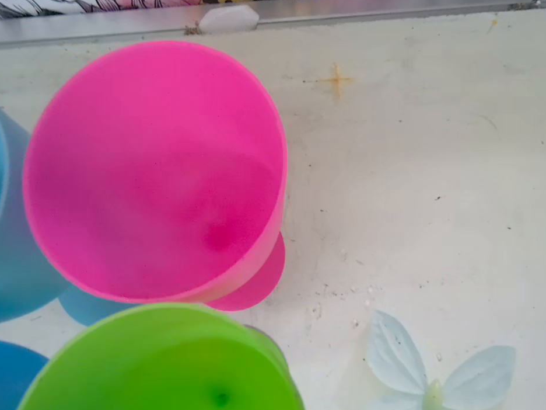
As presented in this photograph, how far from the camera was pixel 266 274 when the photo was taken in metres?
0.281

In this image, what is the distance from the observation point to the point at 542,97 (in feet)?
1.032

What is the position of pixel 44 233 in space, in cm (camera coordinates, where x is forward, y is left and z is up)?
(12.5, 6.9, -0.9)

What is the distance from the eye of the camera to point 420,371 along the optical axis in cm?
25.9

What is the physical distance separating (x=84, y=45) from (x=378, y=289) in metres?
0.299

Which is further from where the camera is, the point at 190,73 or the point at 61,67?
the point at 61,67

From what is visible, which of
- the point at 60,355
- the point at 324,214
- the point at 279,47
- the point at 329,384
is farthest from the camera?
the point at 279,47

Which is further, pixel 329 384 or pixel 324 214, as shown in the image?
pixel 324 214

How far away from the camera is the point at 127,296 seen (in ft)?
0.408

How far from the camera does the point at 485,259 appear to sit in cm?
27.9

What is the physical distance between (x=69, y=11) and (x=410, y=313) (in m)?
0.376

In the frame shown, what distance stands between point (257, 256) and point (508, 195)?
0.819 feet

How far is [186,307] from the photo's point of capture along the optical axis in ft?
0.379

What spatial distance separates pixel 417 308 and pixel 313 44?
0.216 m

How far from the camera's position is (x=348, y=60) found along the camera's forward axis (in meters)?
0.329

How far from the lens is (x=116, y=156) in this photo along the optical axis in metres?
0.164

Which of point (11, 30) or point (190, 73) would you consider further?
point (11, 30)

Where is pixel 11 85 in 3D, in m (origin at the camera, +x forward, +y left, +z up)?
(0.334, 0.207, 0.088)

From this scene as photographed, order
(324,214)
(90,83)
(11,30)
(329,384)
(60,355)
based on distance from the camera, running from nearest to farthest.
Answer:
(60,355) < (90,83) < (329,384) < (324,214) < (11,30)

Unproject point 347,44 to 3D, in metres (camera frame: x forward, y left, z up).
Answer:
(0.334, -0.065, 0.125)

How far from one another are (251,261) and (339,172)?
18.8 centimetres

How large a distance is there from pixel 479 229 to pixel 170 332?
248 mm

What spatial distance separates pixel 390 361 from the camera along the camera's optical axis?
262 mm
